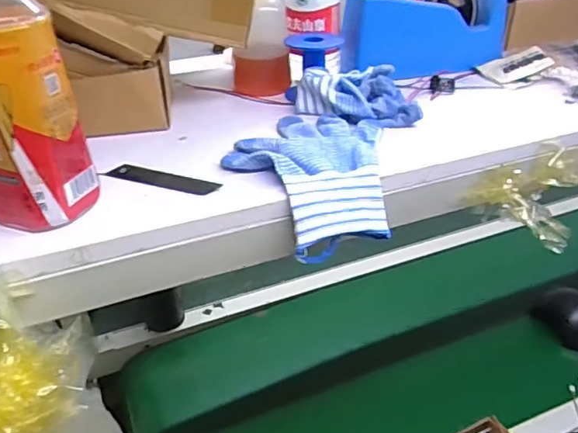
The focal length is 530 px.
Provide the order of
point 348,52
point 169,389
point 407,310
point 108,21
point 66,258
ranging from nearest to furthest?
1. point 66,258
2. point 108,21
3. point 348,52
4. point 169,389
5. point 407,310

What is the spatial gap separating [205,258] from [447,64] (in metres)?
0.405

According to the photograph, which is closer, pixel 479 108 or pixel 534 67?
pixel 479 108

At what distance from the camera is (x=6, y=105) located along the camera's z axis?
32.6 cm

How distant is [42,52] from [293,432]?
71.5cm

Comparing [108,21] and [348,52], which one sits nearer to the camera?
[108,21]

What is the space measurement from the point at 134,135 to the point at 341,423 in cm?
58.9

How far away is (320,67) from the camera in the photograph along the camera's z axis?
573 mm

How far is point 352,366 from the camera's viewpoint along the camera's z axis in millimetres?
868

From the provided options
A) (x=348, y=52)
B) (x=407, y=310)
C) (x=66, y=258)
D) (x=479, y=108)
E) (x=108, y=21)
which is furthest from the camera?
(x=407, y=310)

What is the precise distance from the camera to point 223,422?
33.80 inches

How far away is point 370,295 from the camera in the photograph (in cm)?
105.3

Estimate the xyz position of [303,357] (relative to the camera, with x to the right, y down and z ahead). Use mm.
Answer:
(28, 270, 1015)

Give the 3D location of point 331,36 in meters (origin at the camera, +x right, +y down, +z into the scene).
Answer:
(0.046, -0.194, 0.572)

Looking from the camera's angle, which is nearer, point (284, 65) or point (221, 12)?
point (221, 12)

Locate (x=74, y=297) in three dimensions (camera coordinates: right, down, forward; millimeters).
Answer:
(-158, 60, 392)

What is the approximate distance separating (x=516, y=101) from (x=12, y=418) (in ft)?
1.791

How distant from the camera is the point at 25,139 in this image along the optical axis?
0.339 meters

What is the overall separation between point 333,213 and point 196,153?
14.0 cm

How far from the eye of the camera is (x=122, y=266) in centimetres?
41.0

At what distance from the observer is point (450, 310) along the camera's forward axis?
104.8 centimetres

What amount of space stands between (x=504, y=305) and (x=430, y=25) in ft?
1.988

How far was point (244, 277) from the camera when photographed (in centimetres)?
106.0
